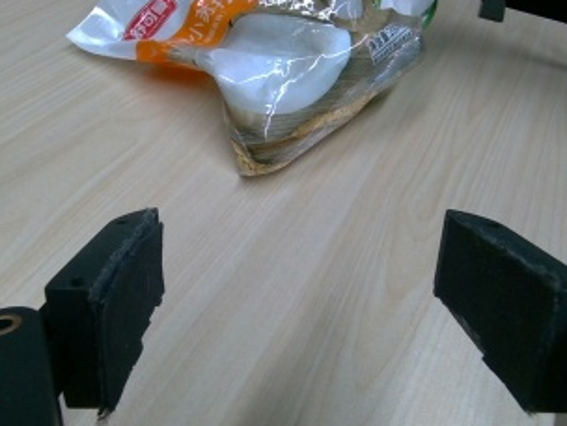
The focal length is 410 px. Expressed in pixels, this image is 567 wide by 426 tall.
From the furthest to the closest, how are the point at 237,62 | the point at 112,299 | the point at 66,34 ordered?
the point at 66,34 > the point at 237,62 > the point at 112,299

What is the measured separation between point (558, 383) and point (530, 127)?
9.52 inches

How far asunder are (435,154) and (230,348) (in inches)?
6.53

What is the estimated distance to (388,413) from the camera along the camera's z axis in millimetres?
149

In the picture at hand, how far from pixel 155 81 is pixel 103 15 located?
68 mm

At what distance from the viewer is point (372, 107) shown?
0.268 meters

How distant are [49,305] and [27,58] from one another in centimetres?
27.6

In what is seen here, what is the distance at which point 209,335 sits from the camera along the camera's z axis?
161 mm

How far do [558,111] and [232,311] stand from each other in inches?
10.42

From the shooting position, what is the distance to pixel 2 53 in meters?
0.270

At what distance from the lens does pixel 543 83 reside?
307mm

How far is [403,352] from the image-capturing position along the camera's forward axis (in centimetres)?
16.4

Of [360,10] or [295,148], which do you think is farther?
[360,10]

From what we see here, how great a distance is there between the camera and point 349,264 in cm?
18.9

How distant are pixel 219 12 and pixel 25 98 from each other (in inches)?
5.29

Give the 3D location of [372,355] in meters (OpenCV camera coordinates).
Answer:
(0.035, 0.057, 0.162)

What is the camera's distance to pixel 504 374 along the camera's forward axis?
8.1 centimetres

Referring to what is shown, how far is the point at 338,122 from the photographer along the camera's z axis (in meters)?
0.236

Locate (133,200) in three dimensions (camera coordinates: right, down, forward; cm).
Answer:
(-7.6, -0.6, 20.1)

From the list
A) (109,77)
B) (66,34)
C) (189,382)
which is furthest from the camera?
(66,34)

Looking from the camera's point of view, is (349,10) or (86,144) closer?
(86,144)

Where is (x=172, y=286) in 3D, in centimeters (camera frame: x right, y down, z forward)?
(-4.8, 3.2, 17.3)

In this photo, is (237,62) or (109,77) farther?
(109,77)
